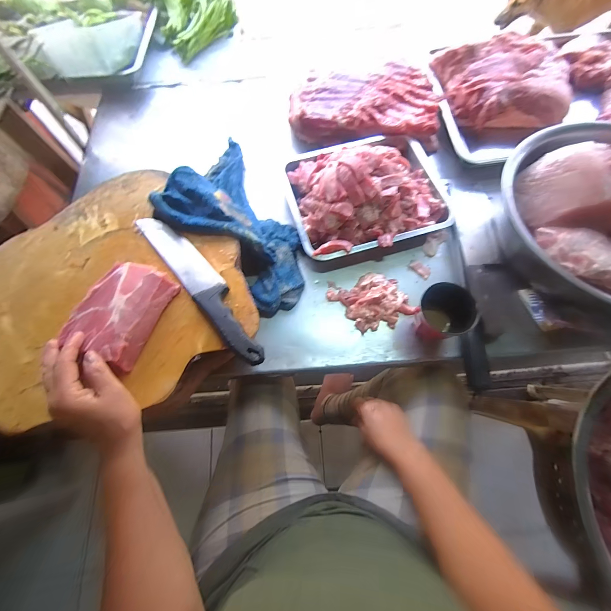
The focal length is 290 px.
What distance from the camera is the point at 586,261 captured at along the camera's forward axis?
0.430 metres

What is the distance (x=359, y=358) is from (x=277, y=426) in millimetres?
182

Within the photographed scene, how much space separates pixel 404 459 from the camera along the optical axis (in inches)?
16.86

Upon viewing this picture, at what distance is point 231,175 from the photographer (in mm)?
615

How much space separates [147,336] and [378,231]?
42.3 centimetres

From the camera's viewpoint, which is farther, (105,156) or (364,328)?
(105,156)

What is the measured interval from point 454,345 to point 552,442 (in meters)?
0.427

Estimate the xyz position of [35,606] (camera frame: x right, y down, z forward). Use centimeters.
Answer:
(-96.2, 107.0, 102.2)

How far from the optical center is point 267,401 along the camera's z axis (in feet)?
1.635

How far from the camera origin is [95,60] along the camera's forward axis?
0.658 meters

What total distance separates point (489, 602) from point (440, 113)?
84.0 cm

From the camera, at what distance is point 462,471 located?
452mm

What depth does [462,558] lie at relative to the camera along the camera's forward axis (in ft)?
1.124

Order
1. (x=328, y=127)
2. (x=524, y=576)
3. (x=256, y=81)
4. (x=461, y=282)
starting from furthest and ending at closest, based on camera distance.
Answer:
(x=256, y=81)
(x=328, y=127)
(x=461, y=282)
(x=524, y=576)

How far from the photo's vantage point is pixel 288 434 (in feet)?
1.614

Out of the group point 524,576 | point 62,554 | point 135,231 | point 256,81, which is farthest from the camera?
point 62,554

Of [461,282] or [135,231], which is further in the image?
[461,282]

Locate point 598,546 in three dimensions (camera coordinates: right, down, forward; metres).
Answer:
(0.501, 0.413, 0.492)

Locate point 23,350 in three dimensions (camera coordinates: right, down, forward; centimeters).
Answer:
(-38.7, 6.2, 39.4)

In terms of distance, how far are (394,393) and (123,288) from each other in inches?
19.05

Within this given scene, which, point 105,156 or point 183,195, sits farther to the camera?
point 105,156

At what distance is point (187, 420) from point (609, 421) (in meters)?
1.157

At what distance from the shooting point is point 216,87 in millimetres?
746
